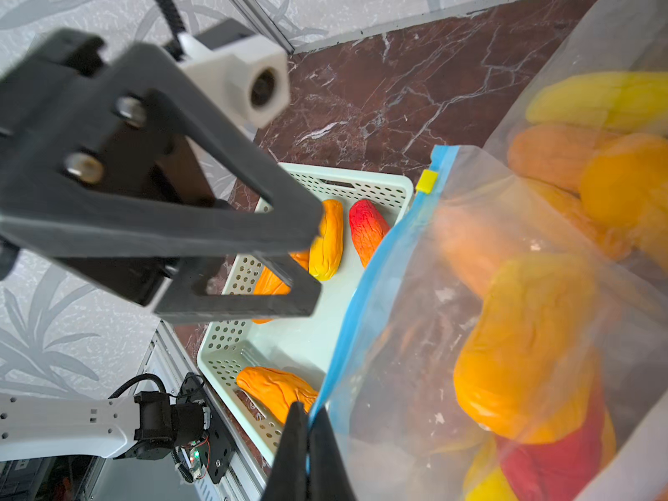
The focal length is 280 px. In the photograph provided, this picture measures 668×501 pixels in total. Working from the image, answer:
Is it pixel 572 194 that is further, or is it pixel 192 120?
pixel 572 194

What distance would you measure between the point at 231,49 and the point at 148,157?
0.082 m

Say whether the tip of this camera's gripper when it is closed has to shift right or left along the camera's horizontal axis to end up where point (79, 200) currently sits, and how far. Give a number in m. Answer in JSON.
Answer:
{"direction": "left", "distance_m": 0.053}

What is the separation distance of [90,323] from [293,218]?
2.569 ft

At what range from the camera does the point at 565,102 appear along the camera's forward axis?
0.939 feet

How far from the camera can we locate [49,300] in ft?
1.745

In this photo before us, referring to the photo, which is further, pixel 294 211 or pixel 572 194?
pixel 572 194

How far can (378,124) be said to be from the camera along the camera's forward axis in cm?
47.3

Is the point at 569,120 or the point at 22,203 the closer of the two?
the point at 22,203

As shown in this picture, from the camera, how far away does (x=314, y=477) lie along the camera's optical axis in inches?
2.55

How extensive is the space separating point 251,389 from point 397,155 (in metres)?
0.383

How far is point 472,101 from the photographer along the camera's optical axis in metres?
0.393

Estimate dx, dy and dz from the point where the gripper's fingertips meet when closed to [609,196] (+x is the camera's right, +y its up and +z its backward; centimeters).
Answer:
(20.4, 8.7, -12.8)

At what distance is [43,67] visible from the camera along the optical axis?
3.00 inches

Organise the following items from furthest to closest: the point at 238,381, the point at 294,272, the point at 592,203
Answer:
the point at 238,381 → the point at 592,203 → the point at 294,272

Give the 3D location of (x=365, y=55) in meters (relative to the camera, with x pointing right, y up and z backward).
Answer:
(0.056, 0.338, -0.534)

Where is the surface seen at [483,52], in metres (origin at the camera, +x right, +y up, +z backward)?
(0.198, 0.249, -0.404)

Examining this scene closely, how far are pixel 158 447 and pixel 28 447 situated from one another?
17.6 centimetres

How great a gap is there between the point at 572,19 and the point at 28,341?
1.024m

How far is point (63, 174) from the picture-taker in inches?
2.59

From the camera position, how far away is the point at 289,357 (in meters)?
0.440

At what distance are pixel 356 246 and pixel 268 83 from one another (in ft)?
0.817

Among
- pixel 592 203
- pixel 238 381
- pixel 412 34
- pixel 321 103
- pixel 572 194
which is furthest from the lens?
pixel 321 103

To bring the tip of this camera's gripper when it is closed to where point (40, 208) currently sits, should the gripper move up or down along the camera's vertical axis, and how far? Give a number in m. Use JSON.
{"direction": "up", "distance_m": 0.060}

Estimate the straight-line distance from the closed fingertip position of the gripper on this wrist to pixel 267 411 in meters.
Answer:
0.331

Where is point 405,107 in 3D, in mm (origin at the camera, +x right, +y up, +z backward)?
(108, 207, -453)

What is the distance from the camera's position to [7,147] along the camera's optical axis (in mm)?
63
